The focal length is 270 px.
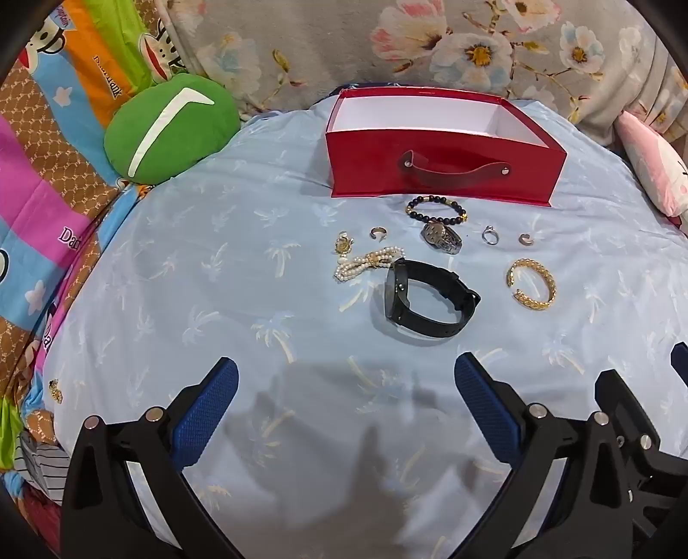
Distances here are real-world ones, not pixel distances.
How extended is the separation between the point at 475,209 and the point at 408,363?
8.57 inches

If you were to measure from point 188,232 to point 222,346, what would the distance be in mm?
213

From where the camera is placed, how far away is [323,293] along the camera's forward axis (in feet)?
0.81

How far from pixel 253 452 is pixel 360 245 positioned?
22.3cm

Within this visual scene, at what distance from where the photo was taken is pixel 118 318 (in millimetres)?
255

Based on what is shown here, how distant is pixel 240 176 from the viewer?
42.0 cm

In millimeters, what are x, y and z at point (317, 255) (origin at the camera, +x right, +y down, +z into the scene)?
(-28, -25, 279)

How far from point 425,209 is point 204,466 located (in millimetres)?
356

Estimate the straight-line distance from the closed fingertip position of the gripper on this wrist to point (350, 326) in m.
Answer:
0.09

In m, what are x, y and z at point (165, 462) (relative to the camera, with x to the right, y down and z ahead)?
(-0.046, 0.047, 0.044)

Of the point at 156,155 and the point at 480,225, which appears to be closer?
the point at 480,225

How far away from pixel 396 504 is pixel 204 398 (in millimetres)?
151

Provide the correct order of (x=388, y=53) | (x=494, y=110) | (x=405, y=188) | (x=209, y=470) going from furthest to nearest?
(x=388, y=53) > (x=494, y=110) > (x=405, y=188) > (x=209, y=470)

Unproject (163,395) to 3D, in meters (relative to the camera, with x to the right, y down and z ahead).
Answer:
(-0.173, 0.112, 0.193)

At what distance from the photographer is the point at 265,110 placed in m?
0.59

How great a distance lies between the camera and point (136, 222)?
0.40m

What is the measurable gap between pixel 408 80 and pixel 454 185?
44.8 cm

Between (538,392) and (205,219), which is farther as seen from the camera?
(205,219)

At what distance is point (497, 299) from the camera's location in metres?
0.22

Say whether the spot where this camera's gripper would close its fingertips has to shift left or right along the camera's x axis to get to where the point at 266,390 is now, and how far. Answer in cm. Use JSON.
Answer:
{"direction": "left", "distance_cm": 6.2}

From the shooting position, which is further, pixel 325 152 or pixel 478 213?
pixel 325 152

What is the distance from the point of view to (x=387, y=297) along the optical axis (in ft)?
0.74

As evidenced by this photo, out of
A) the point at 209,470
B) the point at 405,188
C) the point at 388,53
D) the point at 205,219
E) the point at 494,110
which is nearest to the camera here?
the point at 209,470

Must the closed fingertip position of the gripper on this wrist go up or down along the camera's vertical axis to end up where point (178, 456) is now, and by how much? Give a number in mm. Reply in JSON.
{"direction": "down", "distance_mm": 18}

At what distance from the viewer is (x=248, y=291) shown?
260 mm

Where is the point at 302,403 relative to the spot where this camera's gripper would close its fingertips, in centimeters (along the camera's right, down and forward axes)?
(-3.1, 6.1, 5.6)

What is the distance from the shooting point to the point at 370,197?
0.33 metres
